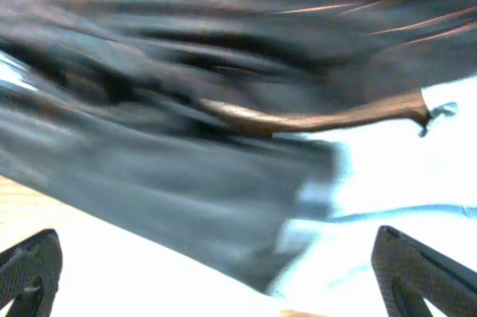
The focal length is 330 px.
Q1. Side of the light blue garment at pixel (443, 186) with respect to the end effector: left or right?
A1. Right.

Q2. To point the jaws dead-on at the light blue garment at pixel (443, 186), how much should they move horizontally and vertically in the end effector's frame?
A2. 6.7 in to the right and 2.5 in down.

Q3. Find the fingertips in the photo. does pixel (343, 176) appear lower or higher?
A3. Higher.

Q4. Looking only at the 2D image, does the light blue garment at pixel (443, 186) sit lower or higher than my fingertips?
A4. Higher.

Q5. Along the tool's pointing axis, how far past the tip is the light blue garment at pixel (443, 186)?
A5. About 5.2 in.

